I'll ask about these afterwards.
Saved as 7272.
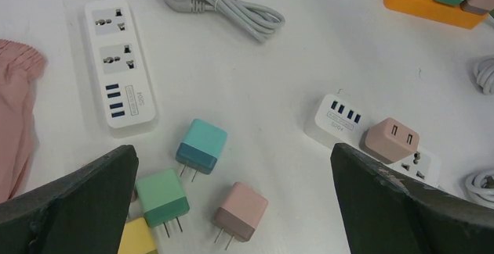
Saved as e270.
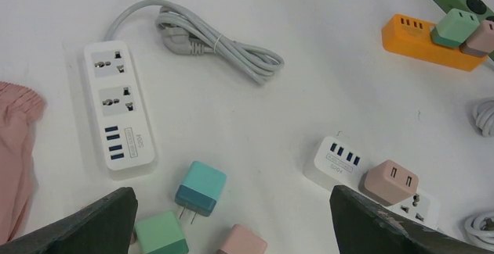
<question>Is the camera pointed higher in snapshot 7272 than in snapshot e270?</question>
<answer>no</answer>
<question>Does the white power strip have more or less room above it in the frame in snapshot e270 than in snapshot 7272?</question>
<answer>more</answer>
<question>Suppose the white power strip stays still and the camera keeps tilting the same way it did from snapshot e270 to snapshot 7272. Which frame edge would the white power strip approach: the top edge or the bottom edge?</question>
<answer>the top edge</answer>
